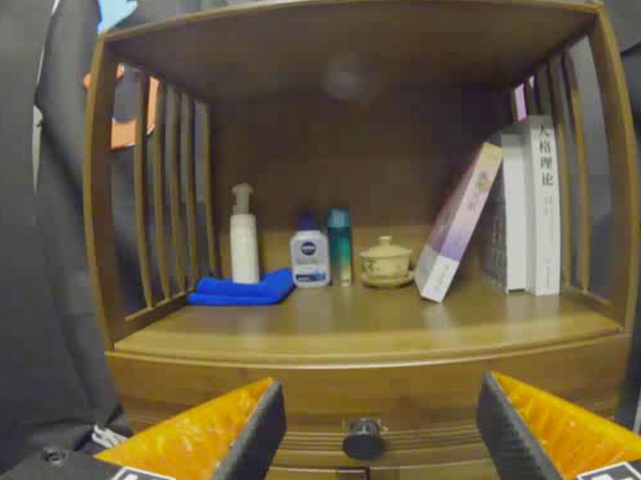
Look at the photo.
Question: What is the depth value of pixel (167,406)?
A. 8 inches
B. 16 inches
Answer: B

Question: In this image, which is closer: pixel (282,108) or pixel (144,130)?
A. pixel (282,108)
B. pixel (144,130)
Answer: B

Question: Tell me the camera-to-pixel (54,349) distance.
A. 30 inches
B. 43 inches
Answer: B

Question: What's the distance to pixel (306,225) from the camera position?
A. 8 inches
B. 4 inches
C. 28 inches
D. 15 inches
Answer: C

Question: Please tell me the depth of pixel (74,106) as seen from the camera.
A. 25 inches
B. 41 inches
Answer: B

